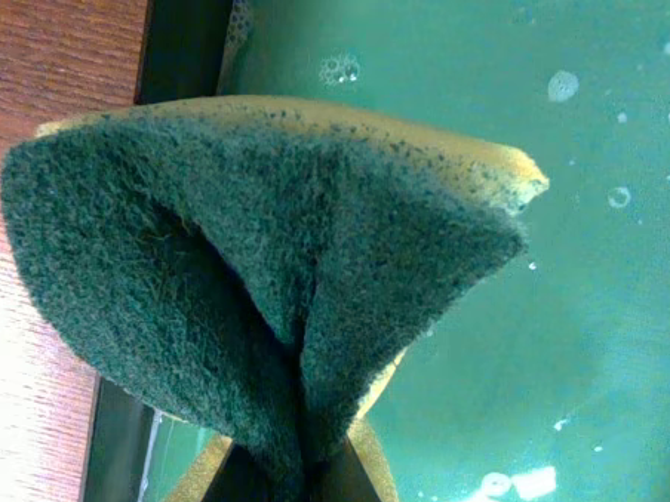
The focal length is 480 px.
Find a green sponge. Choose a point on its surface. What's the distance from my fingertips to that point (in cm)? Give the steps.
Where the fingertips would meet: at (291, 437), depth ≈ 9.5 cm
Green sponge: at (254, 234), depth ≈ 6.7 cm
Forward = object depth - fingertip depth = 6.7 - 9.5 = -2.8 cm
Right of the fingertips ≈ -0.5 cm
Down from the fingertips ≈ -3.8 cm
Total distance = √(forward² + right² + down²) = √((-2.8)² + (-0.5)² + (-3.8)²) = 4.7 cm
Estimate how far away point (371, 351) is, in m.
0.068
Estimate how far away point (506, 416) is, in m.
0.144
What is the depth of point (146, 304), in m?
0.069
